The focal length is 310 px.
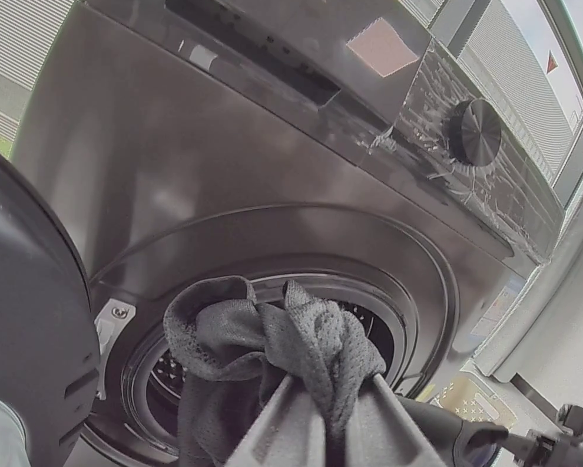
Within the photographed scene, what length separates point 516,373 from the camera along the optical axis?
1853 mm

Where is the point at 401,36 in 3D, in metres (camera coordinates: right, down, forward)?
(0.075, -0.137, 0.178)

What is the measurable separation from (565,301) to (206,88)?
2.548 metres

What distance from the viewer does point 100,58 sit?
145 millimetres

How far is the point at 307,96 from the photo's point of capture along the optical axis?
0.601ft

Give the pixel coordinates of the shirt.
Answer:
(281, 332)

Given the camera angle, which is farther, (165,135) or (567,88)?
(567,88)

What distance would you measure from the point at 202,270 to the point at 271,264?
55 millimetres

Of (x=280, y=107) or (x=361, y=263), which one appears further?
(x=361, y=263)

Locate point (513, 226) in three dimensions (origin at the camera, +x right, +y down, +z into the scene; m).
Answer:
(0.251, -0.001, 0.295)

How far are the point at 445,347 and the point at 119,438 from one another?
0.426 metres

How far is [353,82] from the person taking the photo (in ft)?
0.583

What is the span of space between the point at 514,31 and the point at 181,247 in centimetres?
160.2

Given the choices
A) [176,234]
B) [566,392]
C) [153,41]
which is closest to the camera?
[153,41]

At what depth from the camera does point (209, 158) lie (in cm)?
18.9

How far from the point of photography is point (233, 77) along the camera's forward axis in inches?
6.61

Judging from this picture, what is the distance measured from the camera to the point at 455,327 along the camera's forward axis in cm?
36.7

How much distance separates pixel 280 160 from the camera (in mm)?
201
